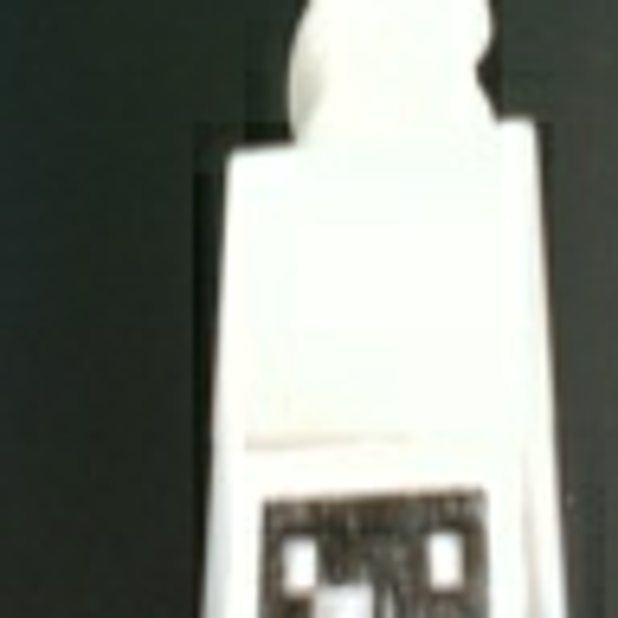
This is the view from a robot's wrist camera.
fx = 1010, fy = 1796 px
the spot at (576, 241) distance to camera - 19.6 cm
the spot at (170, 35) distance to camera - 23.9 cm
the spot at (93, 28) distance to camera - 24.5 cm
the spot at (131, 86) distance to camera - 23.6 cm
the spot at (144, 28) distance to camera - 24.2 cm
